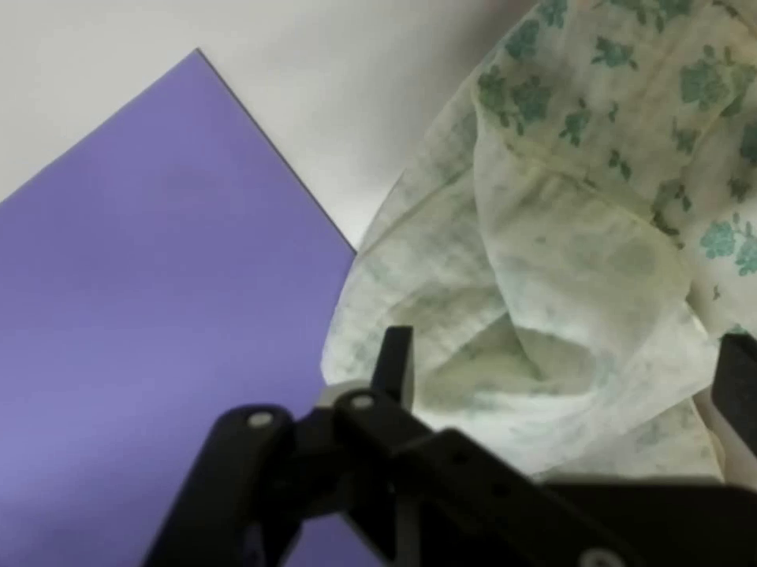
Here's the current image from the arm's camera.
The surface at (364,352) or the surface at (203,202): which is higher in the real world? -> It's the surface at (364,352).
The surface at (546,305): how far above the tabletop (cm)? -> It's 5.2 centimetres up.
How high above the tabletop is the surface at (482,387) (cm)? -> Its height is 5.9 centimetres.
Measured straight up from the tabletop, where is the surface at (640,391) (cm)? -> Its height is 4.9 centimetres.
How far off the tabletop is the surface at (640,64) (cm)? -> Its height is 2.9 centimetres.
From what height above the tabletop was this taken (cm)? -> It's 21.6 centimetres up.
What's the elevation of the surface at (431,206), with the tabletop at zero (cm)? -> It's 1.5 centimetres up.
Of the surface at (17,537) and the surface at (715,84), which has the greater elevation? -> It's the surface at (715,84).
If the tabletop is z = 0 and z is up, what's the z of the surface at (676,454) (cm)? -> Its height is 2.7 centimetres.
